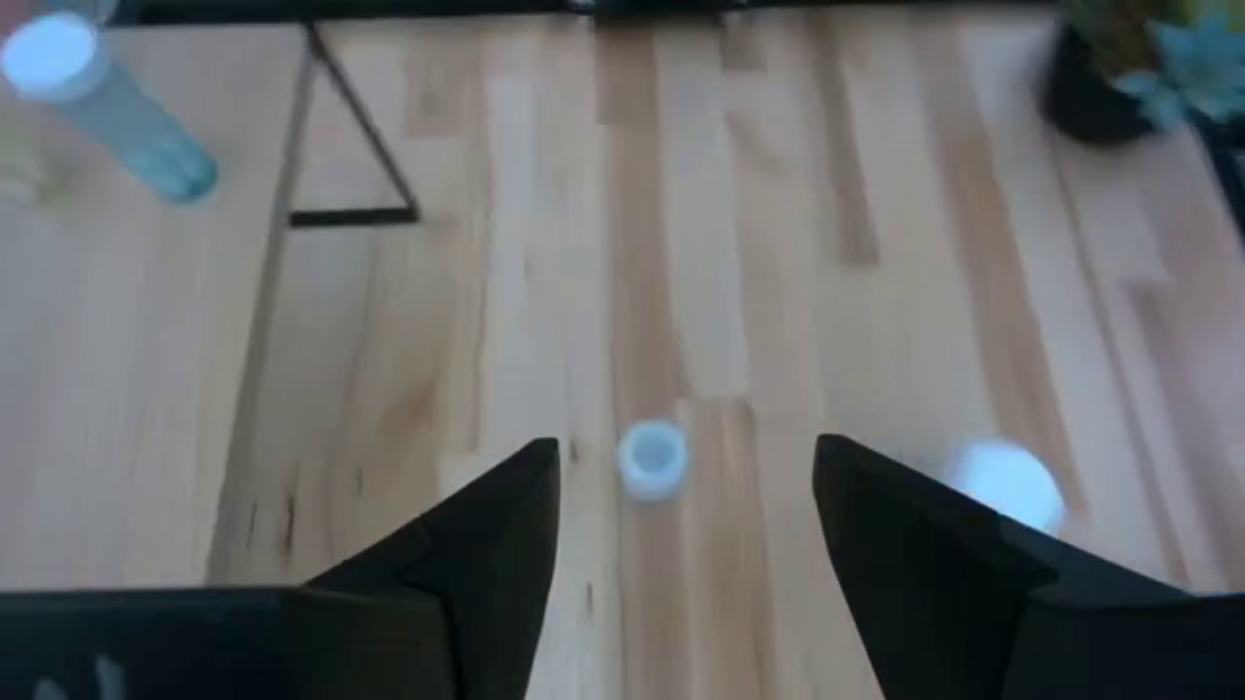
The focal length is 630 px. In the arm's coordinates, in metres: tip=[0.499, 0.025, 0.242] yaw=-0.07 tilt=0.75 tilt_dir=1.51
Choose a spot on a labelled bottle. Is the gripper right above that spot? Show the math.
Labelled bottle: at (63, 70)
Spot straight below the gripper: (652, 571)
Offset right in the image ≈ -0.174 m
Offset up in the image ≈ 0.122 m
Image right, in the arm's axes = (cos(yaw), sin(yaw)) = (cos(-0.07), sin(-0.07)) = (0.998, -0.070)
Image up, in the arm's axes = (-sin(yaw), cos(yaw)) = (0.070, 0.998)
Move = offset right * image right + offset up * image up = -0.174 * (0.998, -0.070) + 0.122 * (0.070, 0.998) = (-0.165, 0.134) m
New position = tip + move = (0.499, 0.025) + (-0.165, 0.134) = (0.334, 0.159) m
Length of the move = sqrt((-0.165)^2 + 0.134^2) = 0.213 m
Lined up (within 0.02 m)? 0.213 >= 0.02, so no
